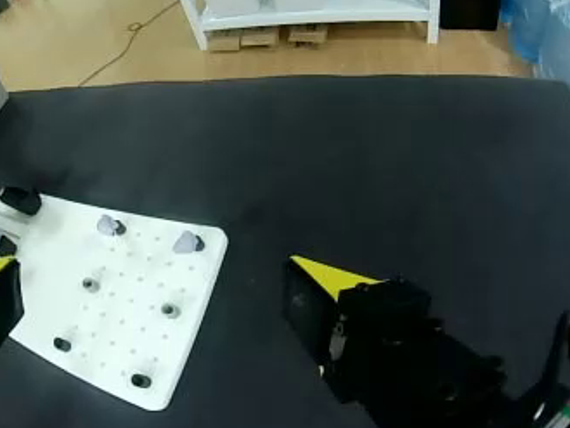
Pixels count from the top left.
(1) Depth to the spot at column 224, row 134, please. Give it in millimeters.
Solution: Roughly 368 millimeters from the viewpoint.
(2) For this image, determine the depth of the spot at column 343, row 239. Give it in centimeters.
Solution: Close to 29.7 centimeters.
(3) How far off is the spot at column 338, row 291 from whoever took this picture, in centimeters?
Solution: About 8.8 centimeters from the camera.
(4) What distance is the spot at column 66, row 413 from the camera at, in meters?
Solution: Close to 0.236 meters.
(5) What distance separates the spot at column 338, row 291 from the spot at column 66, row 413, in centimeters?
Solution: Just about 27.9 centimeters.
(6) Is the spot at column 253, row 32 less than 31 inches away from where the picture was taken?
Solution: No.
